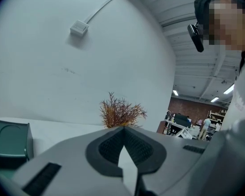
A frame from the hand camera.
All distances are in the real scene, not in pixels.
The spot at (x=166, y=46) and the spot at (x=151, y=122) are 151cm apart.
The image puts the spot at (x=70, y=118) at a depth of 36cm.
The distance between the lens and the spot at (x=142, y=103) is 77cm.
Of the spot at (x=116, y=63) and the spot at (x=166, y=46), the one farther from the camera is the spot at (x=166, y=46).
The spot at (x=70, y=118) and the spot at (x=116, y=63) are 51cm apart.
